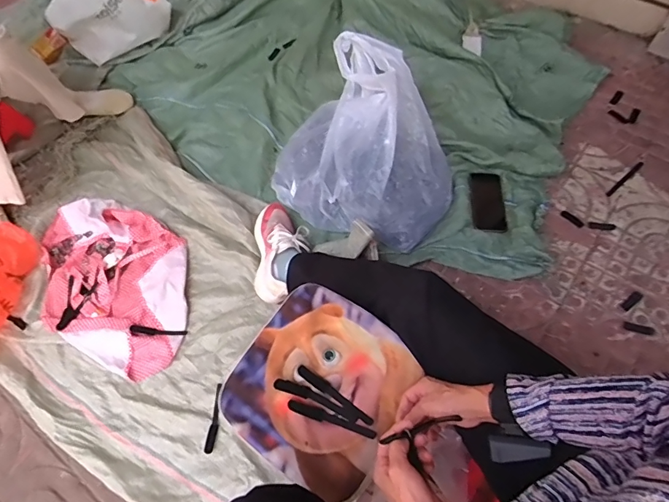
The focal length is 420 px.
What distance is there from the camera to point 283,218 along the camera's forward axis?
3.288ft

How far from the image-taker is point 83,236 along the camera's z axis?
1117 mm

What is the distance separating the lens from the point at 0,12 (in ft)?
5.029

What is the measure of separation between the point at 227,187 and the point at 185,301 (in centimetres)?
30.9

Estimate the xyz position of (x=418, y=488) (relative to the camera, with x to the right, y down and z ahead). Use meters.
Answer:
(0.088, 0.249, 0.445)

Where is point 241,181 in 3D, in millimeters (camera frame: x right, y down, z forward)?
(-251, -187, 1148)

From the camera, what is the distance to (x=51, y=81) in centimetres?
108.1

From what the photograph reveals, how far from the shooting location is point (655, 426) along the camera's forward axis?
382mm

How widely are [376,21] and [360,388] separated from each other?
1.148 metres

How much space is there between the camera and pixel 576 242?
3.420ft

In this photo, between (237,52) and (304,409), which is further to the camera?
(237,52)

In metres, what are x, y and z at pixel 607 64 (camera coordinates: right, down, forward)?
(0.854, -0.584, 1.327)

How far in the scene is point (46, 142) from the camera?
4.149ft

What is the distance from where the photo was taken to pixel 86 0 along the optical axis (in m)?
1.194

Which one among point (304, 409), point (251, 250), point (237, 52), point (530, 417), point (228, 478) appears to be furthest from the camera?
point (237, 52)

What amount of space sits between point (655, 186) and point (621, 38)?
59.6cm

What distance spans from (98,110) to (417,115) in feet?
3.100

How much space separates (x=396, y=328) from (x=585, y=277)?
1.961 ft

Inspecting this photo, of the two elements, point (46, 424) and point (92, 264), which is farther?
point (92, 264)

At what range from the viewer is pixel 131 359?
95.6cm

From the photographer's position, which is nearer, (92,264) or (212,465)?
(212,465)

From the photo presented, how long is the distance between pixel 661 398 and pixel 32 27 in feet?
6.795

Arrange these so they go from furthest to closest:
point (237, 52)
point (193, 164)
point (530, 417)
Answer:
1. point (237, 52)
2. point (193, 164)
3. point (530, 417)
